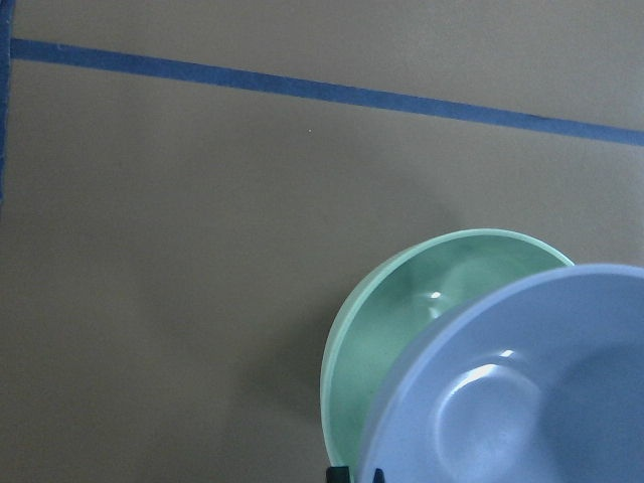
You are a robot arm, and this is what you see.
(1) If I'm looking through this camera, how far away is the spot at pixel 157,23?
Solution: 239 millimeters
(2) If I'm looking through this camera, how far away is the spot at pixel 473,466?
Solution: 212 millimeters
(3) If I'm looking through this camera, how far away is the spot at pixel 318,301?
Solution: 264 millimeters
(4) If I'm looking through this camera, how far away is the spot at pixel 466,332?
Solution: 201 millimeters
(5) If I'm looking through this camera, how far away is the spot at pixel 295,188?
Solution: 258 millimeters
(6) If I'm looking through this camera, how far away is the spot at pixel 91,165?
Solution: 235 millimeters
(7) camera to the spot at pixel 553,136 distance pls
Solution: 292 millimeters
